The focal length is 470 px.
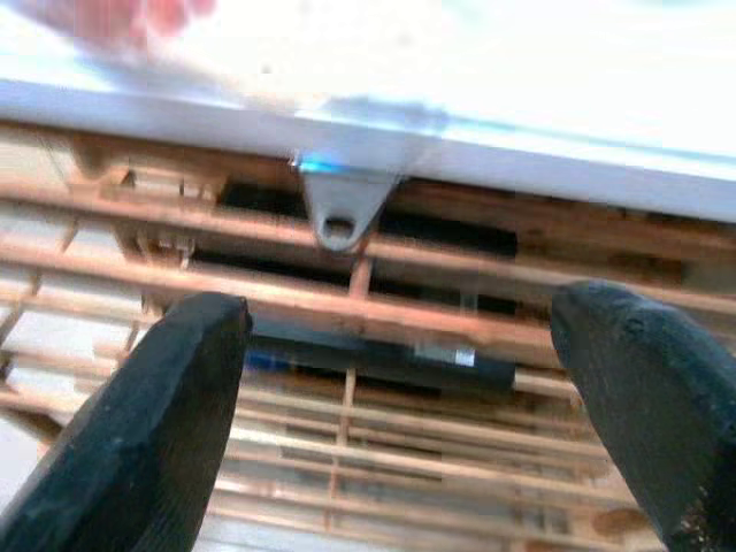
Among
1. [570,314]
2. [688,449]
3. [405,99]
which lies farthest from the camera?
[405,99]

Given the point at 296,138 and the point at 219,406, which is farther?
the point at 296,138

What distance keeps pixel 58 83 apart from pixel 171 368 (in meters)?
0.160

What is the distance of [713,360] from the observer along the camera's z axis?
2.50 inches

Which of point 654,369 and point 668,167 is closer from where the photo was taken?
point 654,369

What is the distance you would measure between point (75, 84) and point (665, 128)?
214 mm

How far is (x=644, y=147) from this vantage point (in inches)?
6.60

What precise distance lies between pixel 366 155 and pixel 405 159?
1.5 centimetres

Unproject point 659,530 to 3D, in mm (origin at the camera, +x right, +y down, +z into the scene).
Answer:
(45, 41, 72)

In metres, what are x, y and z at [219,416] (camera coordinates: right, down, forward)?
(-0.026, 0.025, 0.080)

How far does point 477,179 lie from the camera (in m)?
0.186

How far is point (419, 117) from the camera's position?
166 millimetres

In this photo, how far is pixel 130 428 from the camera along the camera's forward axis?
57mm

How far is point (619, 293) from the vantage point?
8.3 centimetres

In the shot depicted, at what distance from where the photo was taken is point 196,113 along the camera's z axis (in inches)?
6.78

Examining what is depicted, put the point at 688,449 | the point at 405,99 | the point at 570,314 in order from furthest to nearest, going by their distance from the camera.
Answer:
the point at 405,99 → the point at 570,314 → the point at 688,449

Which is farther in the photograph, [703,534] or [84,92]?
[84,92]

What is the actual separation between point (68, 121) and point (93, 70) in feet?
0.112

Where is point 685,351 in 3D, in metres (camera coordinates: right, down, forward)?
(0.045, 0.011, 0.065)

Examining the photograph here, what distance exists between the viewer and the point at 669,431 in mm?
66

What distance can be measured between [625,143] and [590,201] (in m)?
0.031

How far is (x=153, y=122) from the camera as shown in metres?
0.181

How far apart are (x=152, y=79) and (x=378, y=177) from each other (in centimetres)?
8.9
